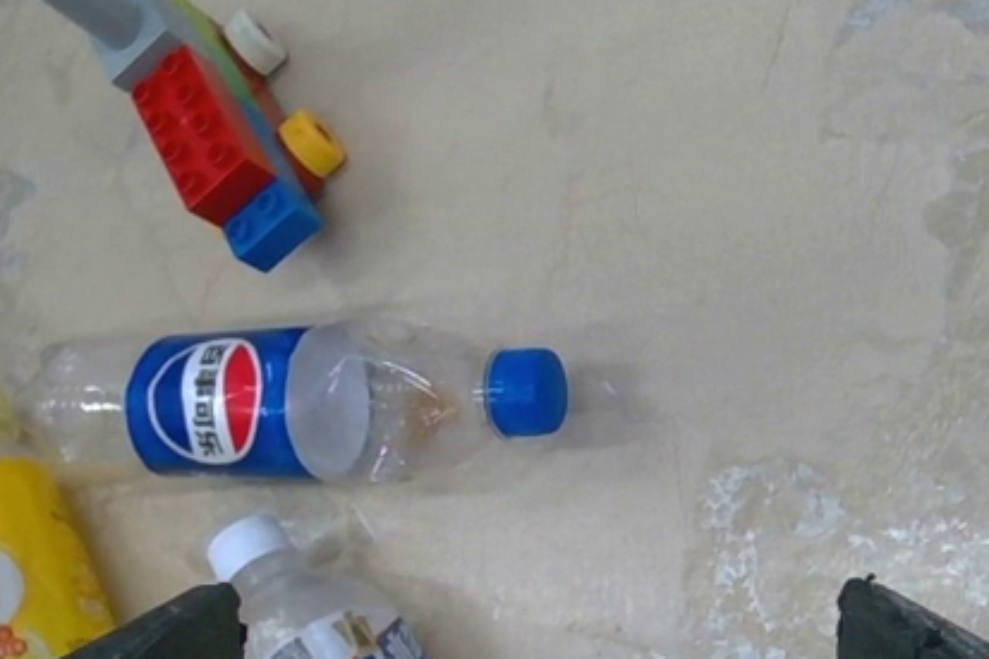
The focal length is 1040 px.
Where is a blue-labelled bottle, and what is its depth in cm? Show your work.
Position in the image: (348, 403)
Opposite edges: (292, 330), (299, 478)
Span in pixels = √((299 − 292)² + (478 − 330)²) = 148 px
Actual span ≈ 5.4 cm
Depth = focal length × actual span / span in pixels = 1040 × 5.4 / 148 = 37.9 cm
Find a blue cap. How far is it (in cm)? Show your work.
Position in the image: (525, 370)
Opposite edges: (525, 348), (525, 437)
Span in pixels = 437 − 348 = 89 px
Actual span ≈ 3.0 cm
Depth = focal length × actual span / span in pixels = 1040 × 3.0 / 89 = 35.1 cm
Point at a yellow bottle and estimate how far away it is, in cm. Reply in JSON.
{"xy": [25, 607], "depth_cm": 41.4}
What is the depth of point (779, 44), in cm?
37.2
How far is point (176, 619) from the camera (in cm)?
12.3
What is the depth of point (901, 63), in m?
0.353
